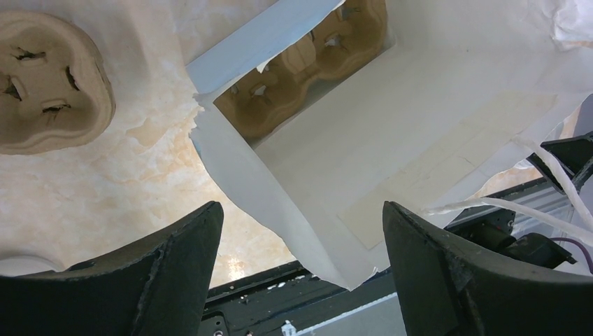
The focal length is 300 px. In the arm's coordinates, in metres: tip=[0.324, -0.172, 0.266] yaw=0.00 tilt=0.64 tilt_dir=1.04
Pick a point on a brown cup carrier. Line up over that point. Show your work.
Brown cup carrier: pixel (56, 94)
Spot straight below the gripper: (230, 123)
Error right in the image ≈ -0.160 m
Error up in the image ≈ 0.042 m
Image right, in the arm's axes = (cos(yaw), sin(yaw)) = (cos(0.00), sin(0.00)) = (1.000, 0.000)
Image up, in the arm's axes = (-sin(yaw), cos(yaw)) = (0.000, 1.000)
Move = error right × image right + error up × image up = -0.160 × (1.000, 0.000) + 0.042 × (0.000, 1.000) = (-0.160, 0.042) m
Goal = tip + move = (0.324, -0.172) + (-0.160, 0.042) = (0.164, -0.130) m
Length of the move = √((-0.160)² + 0.042²) = 0.165 m
Already lined up (within 0.02 m)? 0.165 ≥ 0.02, so no
